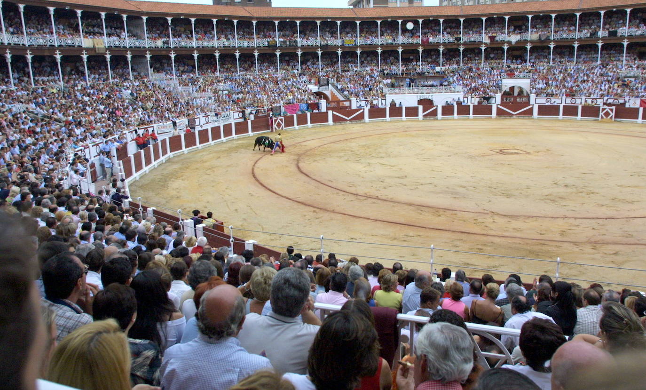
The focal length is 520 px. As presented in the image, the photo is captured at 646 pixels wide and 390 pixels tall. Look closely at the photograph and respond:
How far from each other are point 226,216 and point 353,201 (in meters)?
3.96

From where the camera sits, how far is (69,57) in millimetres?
37281

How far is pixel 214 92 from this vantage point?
129 feet

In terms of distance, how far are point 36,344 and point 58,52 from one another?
38.2 meters

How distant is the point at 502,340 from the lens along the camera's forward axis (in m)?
4.64

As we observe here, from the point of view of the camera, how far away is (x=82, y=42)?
117ft

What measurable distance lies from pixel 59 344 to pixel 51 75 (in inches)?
1511

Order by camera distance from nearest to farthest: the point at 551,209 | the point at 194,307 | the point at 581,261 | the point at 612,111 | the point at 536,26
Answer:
1. the point at 194,307
2. the point at 581,261
3. the point at 551,209
4. the point at 612,111
5. the point at 536,26

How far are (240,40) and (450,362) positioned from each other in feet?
156

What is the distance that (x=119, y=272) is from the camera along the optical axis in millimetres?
4582

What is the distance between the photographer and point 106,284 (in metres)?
4.63

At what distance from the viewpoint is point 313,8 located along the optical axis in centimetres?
5259

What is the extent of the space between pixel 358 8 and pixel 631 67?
2521cm

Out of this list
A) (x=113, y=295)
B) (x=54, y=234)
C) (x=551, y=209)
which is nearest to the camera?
(x=113, y=295)

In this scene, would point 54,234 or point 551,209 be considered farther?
point 551,209

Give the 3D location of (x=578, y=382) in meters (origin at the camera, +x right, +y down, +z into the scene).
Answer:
(0.41, 0.30, 0.84)

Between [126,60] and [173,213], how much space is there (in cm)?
3040

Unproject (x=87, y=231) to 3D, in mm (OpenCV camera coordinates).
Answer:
(-3718, 578, 8203)

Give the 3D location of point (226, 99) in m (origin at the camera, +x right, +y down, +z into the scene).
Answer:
(-7.13, -7.11, 38.56)

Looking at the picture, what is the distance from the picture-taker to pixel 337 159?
23.2 meters

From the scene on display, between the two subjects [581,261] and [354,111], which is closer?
[581,261]

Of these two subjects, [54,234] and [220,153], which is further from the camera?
[220,153]

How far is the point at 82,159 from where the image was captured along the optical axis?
17.8 metres
